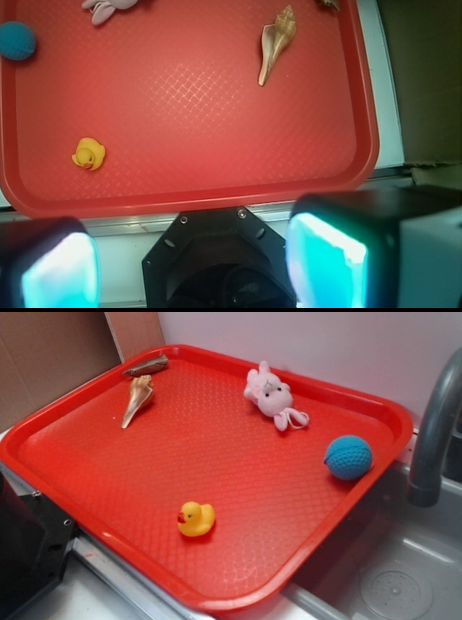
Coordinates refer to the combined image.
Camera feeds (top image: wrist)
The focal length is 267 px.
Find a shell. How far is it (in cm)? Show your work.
Position in the image: (276, 42)
Edge pixels: (261, 37), (282, 50)
Size in pixels = √((282 - 261)² + (50 - 37)²) = 25 px
Physical size ≈ 2.8 cm
Distance = focal length · physical size / size in pixels = 267 · 2.8 / 25 = 29.9 cm
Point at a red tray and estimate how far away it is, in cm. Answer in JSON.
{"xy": [192, 196], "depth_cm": 28.6}
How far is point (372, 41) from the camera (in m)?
0.31
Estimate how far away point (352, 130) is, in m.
0.30
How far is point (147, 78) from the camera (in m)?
0.30
